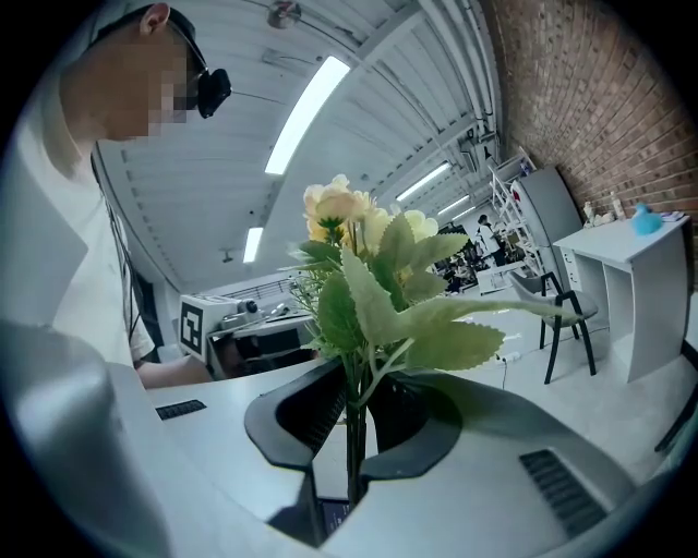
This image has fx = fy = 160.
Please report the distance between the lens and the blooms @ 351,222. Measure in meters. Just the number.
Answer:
0.11
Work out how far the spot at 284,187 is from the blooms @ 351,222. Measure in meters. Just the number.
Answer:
2.54
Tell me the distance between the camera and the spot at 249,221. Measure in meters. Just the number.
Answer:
2.37
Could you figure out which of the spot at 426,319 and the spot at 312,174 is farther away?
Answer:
spot at 312,174
